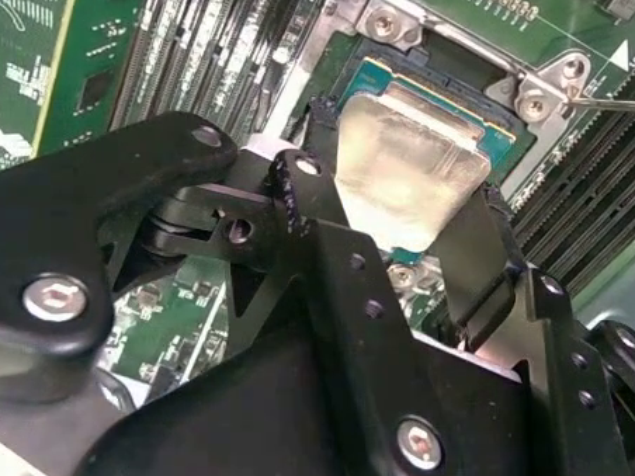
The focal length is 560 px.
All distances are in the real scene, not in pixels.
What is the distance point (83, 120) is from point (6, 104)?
0.037 metres

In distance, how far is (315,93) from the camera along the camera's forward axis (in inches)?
5.92

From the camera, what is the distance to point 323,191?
0.352ft

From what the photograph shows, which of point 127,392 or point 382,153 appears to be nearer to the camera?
point 382,153

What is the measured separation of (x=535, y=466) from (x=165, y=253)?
0.068 meters

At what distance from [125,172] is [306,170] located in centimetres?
3.7

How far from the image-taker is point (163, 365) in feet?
0.758

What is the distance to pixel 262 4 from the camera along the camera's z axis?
0.451 ft

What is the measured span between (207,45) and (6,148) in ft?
0.241

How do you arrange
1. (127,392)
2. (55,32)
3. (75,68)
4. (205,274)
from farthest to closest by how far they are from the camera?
(127,392) → (205,274) → (55,32) → (75,68)

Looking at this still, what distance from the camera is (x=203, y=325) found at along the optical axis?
21.5cm

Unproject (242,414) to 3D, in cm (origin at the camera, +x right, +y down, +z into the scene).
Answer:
(-0.8, 2.0, 6.5)

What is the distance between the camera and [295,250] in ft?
0.305

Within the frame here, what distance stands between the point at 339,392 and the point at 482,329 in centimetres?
6.1

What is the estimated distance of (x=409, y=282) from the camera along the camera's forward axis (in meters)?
0.185

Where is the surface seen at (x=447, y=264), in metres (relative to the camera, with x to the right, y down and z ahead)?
(0.035, 0.007, 0.147)

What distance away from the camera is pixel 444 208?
0.151 m

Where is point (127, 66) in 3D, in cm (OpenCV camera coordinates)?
(-5.0, -4.5, 14.8)

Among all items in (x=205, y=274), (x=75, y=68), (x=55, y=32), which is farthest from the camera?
(x=205, y=274)

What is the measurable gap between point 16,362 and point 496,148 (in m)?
0.123

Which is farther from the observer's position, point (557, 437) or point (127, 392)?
point (127, 392)

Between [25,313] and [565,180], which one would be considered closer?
[25,313]

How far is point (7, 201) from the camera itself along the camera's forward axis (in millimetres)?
72
